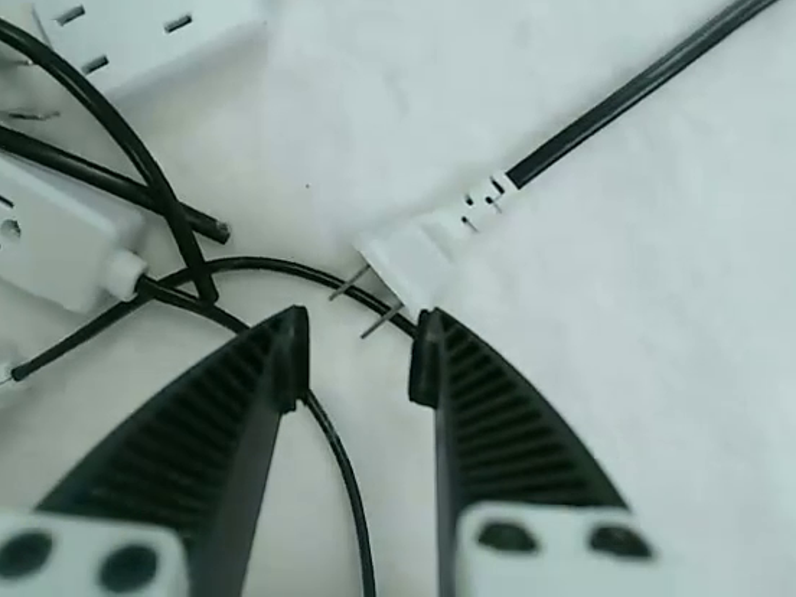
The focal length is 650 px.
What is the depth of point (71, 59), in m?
0.167
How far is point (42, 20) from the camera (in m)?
0.167
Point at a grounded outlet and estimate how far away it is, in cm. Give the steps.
Pixel: (22, 228)
Endpoints: (3, 279), (50, 172)
Apparent size = sqrt((50 - 3)^2 + (279 - 172)^2) = 117 px
Real size ≈ 3.1 cm
Depth = focal length * real size / apparent size = 650 * 3.1 / 117 = 17.2 cm
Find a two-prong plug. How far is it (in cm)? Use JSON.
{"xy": [416, 258], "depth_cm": 17.0}
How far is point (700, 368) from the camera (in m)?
0.167
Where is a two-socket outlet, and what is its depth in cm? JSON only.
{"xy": [153, 7], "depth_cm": 16.4}
